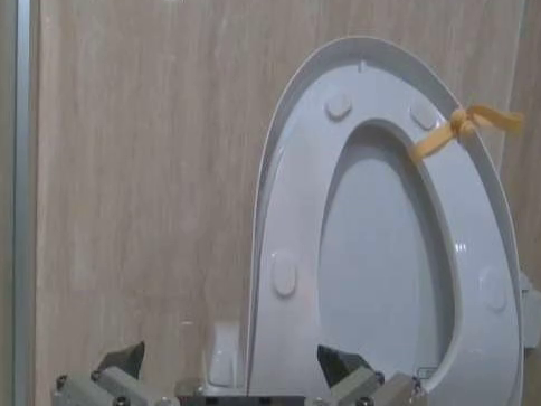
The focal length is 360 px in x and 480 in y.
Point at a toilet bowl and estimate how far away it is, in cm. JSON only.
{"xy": [385, 255], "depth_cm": 52.3}
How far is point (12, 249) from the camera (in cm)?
69.5
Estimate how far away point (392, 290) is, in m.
0.525
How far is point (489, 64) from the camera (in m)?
0.836
